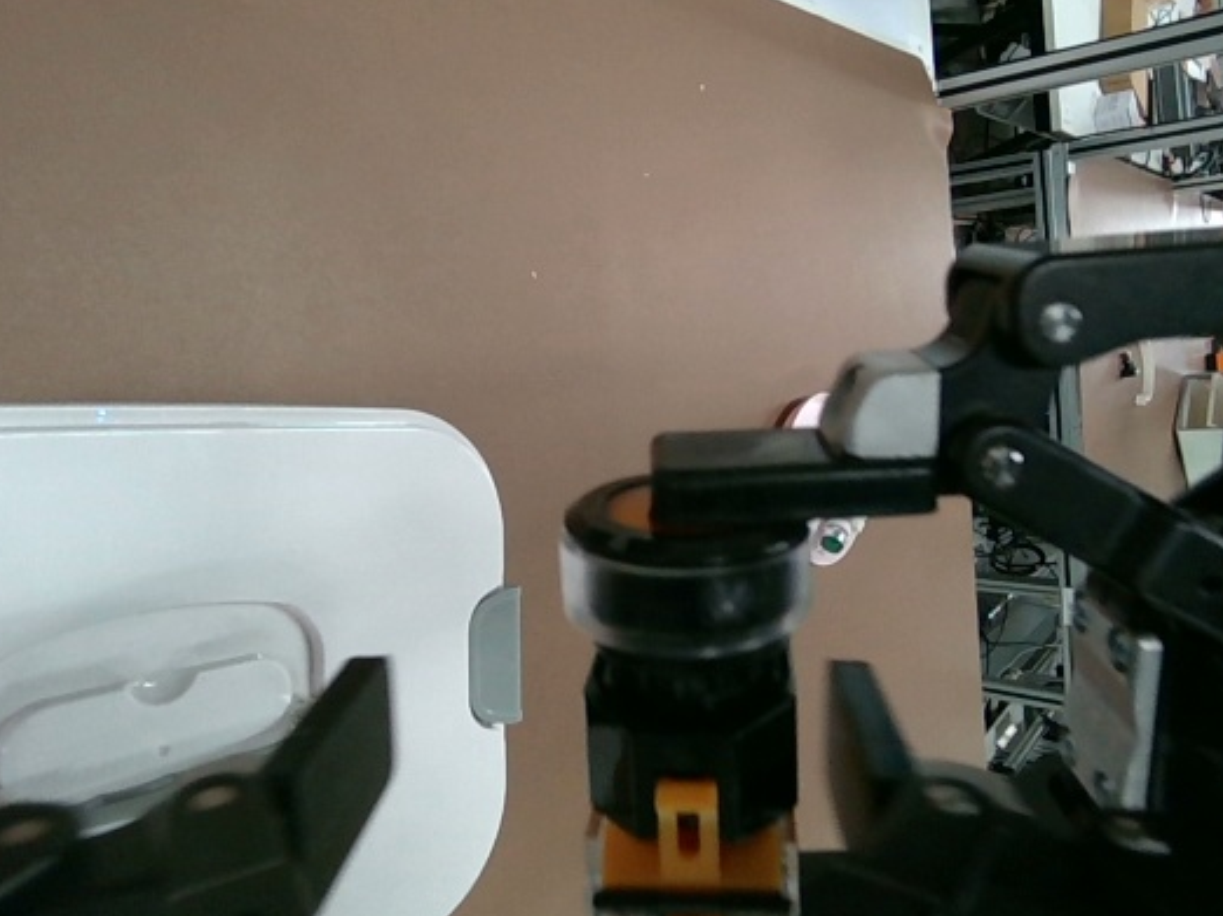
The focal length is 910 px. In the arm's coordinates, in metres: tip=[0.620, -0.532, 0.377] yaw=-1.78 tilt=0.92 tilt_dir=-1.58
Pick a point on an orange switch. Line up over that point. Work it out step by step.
Orange switch: pixel (692, 755)
Where the gripper would land: (608, 723)
Error right in the picture ~ -0.006 m (measured in the arm's xy plane; from this camera angle, the point appears right of the landing spot)
Error up in the picture ~ 0.000 m
Picture right, in the arm's axes = (cos(yaw), sin(yaw)) = (cos(-1.78), sin(-1.78)) = (-0.208, -0.978)
Picture up, in the arm's axes = (-sin(yaw), cos(yaw)) = (0.978, -0.208)
Move = error right * picture right + error up * picture up = -0.006 * (-0.208, -0.978) + 0.000 * (0.978, -0.208) = (0.001, 0.006) m
Target = tip + move = (0.620, -0.532) + (0.001, 0.006) = (0.621, -0.526) m
Distance to move = sqrt(0.001**2 + 0.006**2) = 0.006 m
Lined up before moving (within 0.02 m)? 0.006 < 0.02, so yes
